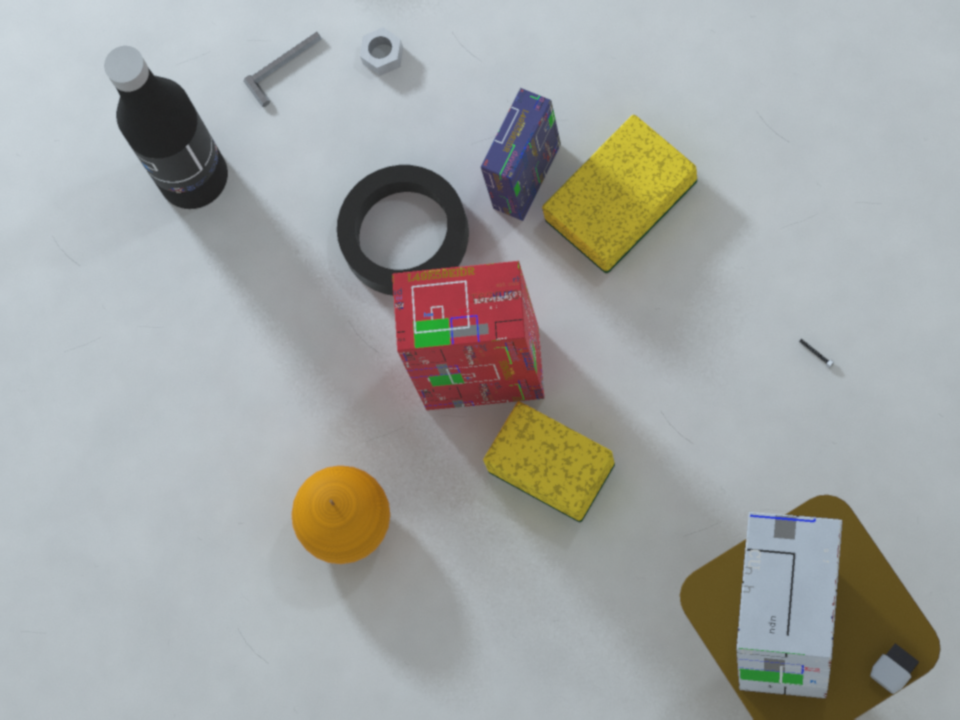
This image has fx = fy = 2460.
The distance from the bottle at (x=165, y=132) to the hex key at (x=275, y=66) is 0.19 m.
From where the picture was taken, the plug at (x=894, y=669) is about 1.74 m away.
The camera is separated from the spot at (x=797, y=700) by 1.75 m.
The distance from the nut at (x=376, y=41) to the plug at (x=894, y=669) is 0.70 m.
